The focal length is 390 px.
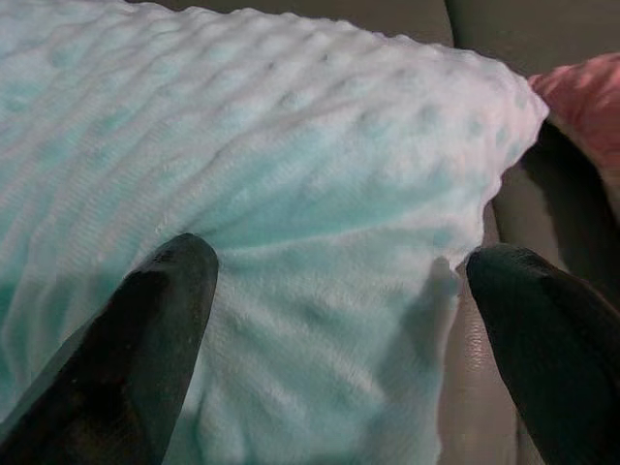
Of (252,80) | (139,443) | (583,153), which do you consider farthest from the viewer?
(583,153)

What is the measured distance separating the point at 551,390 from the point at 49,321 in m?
0.114

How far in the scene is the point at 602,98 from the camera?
0.255 metres

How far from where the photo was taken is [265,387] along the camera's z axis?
0.306 ft

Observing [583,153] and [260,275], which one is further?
[583,153]

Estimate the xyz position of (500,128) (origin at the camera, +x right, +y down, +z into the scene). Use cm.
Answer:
(7.3, -3.9, 14.9)

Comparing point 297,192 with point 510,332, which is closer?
point 510,332

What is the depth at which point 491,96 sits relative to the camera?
0.498 feet

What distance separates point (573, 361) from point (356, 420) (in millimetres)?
50

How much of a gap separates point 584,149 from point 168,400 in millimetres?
308

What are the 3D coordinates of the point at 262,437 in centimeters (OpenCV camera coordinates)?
(-1.1, 4.8, 9.0)

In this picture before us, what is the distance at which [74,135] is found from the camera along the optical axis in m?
0.124

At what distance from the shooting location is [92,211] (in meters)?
0.107

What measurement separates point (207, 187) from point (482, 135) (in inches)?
3.74

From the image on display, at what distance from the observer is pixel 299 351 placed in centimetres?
9.6

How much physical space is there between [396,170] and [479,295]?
1.61 inches

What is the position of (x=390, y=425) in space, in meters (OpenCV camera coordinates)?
(0.020, 0.048, 0.096)

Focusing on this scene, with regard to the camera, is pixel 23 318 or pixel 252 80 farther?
pixel 252 80

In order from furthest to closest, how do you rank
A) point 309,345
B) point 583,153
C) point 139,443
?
1. point 583,153
2. point 309,345
3. point 139,443

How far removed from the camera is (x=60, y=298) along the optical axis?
9.9 centimetres

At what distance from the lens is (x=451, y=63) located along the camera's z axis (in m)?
0.156

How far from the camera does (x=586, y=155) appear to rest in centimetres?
27.3

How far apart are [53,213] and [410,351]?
106 mm
